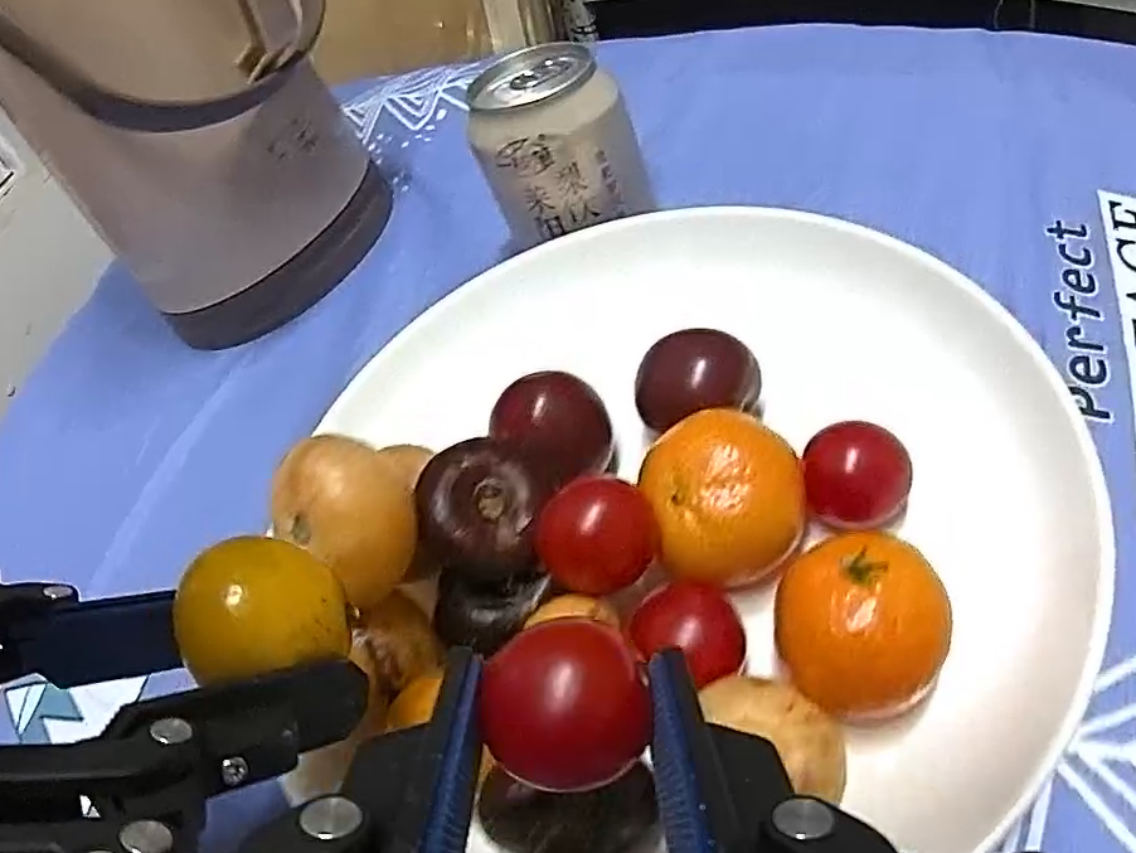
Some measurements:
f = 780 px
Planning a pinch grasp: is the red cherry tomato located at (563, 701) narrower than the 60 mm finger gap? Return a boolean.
true
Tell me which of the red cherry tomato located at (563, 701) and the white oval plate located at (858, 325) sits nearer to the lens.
the red cherry tomato
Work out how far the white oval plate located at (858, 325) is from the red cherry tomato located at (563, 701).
7.5 in
